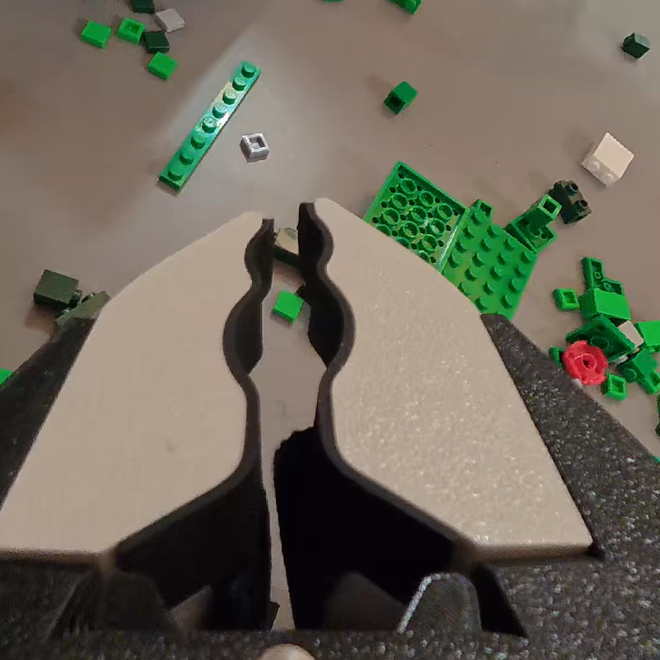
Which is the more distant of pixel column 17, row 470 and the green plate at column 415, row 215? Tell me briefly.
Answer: the green plate at column 415, row 215
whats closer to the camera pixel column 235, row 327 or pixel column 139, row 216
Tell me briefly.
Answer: It's pixel column 235, row 327.
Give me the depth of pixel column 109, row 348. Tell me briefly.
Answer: Around 88 mm.
